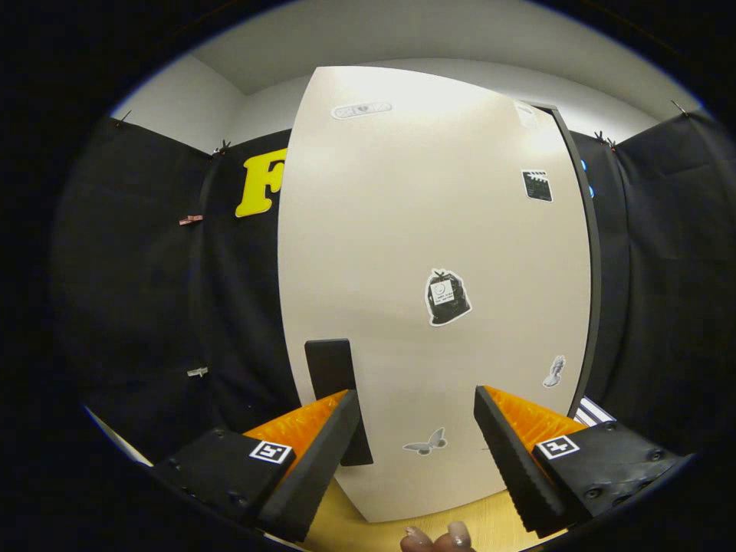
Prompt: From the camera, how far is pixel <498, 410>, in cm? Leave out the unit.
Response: 10

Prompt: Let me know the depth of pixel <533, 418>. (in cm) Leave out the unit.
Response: 8

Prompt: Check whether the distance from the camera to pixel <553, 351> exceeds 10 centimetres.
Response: yes

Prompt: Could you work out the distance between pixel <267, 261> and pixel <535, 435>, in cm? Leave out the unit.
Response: 87

